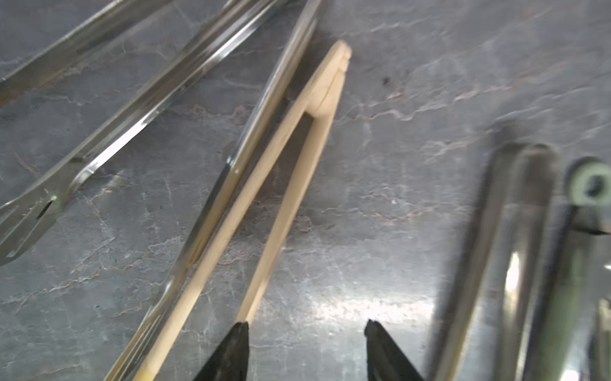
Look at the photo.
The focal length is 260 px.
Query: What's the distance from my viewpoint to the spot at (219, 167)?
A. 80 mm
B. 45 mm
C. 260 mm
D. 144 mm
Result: D. 144 mm
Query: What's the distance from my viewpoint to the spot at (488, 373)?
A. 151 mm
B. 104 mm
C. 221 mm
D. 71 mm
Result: A. 151 mm
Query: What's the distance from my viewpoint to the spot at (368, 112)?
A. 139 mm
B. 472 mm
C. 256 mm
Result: A. 139 mm
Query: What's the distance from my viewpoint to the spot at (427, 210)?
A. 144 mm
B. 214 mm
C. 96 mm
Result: A. 144 mm
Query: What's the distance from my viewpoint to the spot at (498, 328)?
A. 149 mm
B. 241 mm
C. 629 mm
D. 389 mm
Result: A. 149 mm
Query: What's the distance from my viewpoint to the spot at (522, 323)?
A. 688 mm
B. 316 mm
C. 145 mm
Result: C. 145 mm
